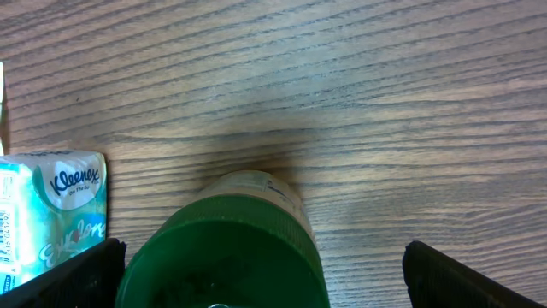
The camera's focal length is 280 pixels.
To get my fingers lined up with the green-lidded jar near <224, 256>, which way and how far do I move sideways?
Answer:
1.2 centimeters left
Depth estimate for the green-lidded jar near <224, 256>, please.
Answer:
7.1 centimeters
